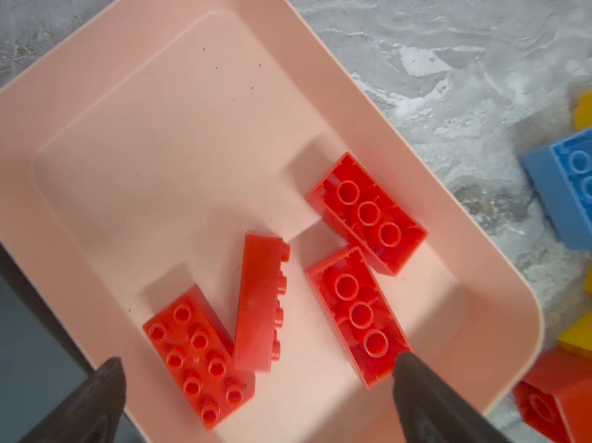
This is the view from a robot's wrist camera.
The pink tray at x=160, y=142 would linger in the frame longest under a pan in which direction, left or right?
a. left
b. right
a
Would the centre of the photo get closer to the blue lego at x=589, y=206 if the blue lego at x=589, y=206 were nudged slightly leftward?
a. yes
b. no
a
For a grab at the centre of this view, which way would the grab be too far relative to the blue lego at x=589, y=206, right or left?
a. right
b. left
b
Which side of the pink tray at x=160, y=142 would you tap to send it away from the middle of the picture, left or right?
a. left
b. right
b
